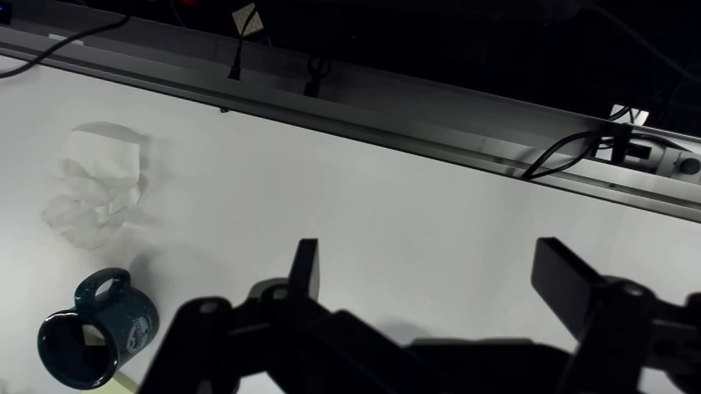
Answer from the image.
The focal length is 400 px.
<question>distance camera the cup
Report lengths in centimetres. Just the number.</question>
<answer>52.3</answer>
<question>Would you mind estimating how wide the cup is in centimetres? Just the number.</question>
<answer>8.9</answer>
